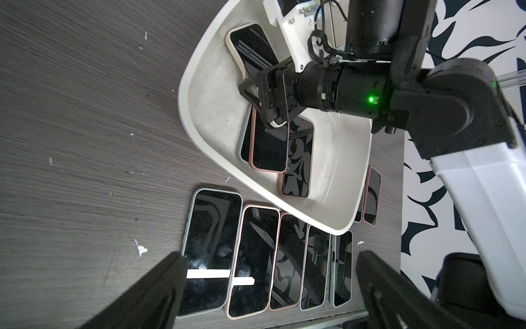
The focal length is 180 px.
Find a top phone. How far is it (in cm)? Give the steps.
Pixel: (212, 224)
Opposite edges: (181, 250), (233, 259)
Apparent span = √((233 - 181)² + (259 - 250)²) = 53 px
Real span ≈ 7.5 cm
Depth = focal length · real span / apparent span = 180 · 7.5 / 53 = 25.5 cm
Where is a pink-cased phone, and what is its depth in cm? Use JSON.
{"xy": [247, 206], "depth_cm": 29.6}
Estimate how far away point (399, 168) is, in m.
0.682
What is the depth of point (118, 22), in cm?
21.7
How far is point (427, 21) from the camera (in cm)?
15.1
